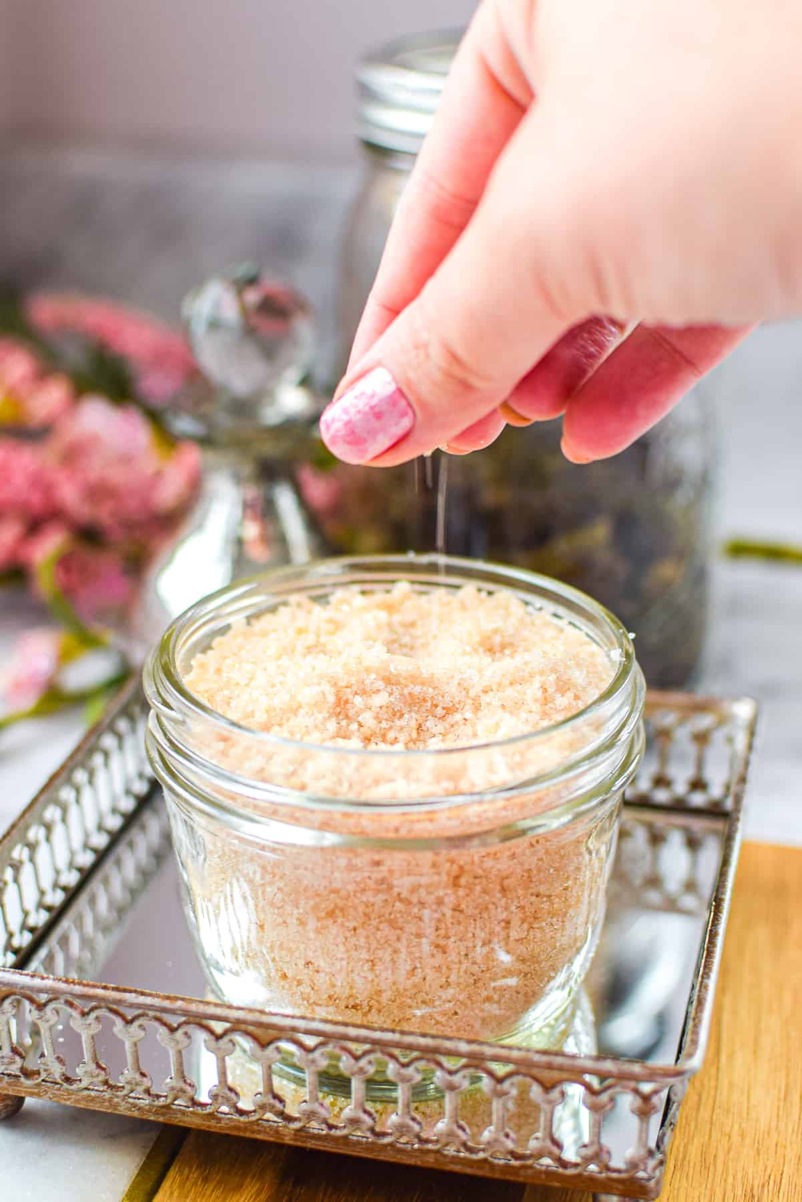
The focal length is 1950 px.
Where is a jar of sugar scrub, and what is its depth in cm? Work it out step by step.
Position in the image: (397, 790)
Edge pixels: (249, 581), (566, 1028)
Size in pixels = √((566 − 249)² + (1028 − 581)²) = 548 px
Real size ≈ 7.9 cm
Depth = focal length × real size ÷ size in pixels = 1950 × 7.9 ÷ 548 = 28.1 cm
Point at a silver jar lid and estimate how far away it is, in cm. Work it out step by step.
Position in the image: (403, 89)
Edge pixels: (373, 144), (435, 33)
Size in pixels = √((435 − 373)² + (144 − 33)²) = 127 px
Real size ≈ 2.6 cm
Depth = focal length × real size ÷ size in pixels = 1950 × 2.6 ÷ 127 = 39.9 cm
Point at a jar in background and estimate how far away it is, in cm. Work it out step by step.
Position in the image: (519, 470)
Edge pixels: (361, 66), (674, 686)
Size in pixels = √((674 − 361)² + (686 − 66)²) = 695 px
Real size ≈ 15.0 cm
Depth = focal length × real size ÷ size in pixels = 1950 × 15.0 ÷ 695 = 42.1 cm
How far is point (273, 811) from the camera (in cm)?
26.9
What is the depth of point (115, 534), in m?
0.46
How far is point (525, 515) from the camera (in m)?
0.42
